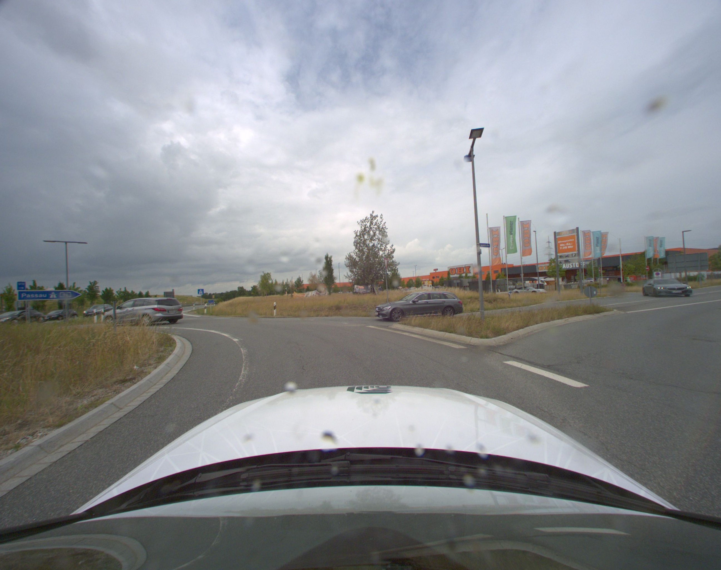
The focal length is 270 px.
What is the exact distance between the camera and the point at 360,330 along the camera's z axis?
33.4ft

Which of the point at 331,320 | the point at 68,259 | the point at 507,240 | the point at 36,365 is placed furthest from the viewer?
the point at 507,240

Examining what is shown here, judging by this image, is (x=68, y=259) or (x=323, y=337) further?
(x=68, y=259)

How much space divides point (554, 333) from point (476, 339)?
314cm

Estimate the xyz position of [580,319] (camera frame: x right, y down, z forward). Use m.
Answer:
(9.14, 1.51, 11.46)

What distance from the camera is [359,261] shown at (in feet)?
107

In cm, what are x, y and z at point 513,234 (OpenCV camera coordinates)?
(1739, -569, 3171)

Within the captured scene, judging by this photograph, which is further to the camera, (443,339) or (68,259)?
(68,259)

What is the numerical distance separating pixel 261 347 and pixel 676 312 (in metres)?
18.2

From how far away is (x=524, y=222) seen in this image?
3328cm

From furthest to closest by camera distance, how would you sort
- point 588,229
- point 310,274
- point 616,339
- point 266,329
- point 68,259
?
1. point 310,274
2. point 588,229
3. point 68,259
4. point 266,329
5. point 616,339

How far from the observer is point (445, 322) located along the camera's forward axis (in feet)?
31.0

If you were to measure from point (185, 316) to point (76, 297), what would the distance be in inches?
608

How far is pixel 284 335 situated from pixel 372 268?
24.3 m

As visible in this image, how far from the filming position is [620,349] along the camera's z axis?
245 inches

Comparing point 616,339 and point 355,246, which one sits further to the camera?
point 355,246

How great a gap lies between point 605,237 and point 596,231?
316 centimetres

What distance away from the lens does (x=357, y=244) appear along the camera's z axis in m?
34.3

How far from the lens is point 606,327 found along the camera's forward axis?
941 cm

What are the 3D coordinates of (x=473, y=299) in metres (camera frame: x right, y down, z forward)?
(9.36, 1.35, 23.53)

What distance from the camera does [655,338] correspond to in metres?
7.36

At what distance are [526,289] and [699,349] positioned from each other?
34094 mm

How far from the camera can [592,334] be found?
809cm
